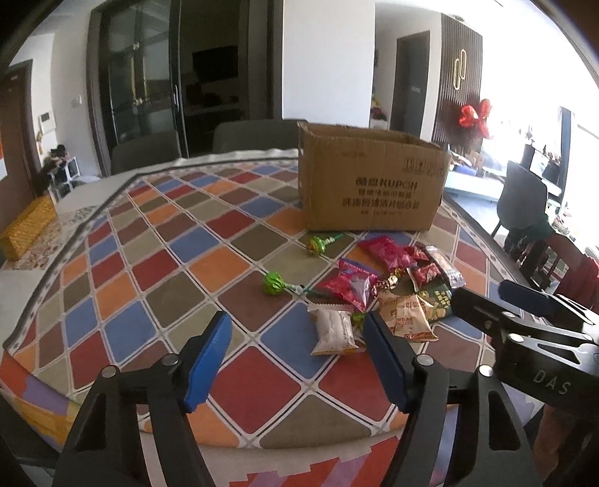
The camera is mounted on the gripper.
> What depth would a depth sensor at the camera report for the point at (304, 386)? Use cm. Number only.
18.3
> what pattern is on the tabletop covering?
Multicolored diamond checks with pale lines
> Which of the checkered tablecloth seen at (157, 261) and the white packet seen at (334, 330) is at the front, depth-wise?
white packet
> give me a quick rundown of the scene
A gripper with dark jaws is facing a dining table with a colorful covering. Wrapped snacks and candies are piled near a brown cardboard box on the table. Behind it are chairs, dark-framed glass doors and a bright room on the right.
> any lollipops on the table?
Yes, green-wrapped ones
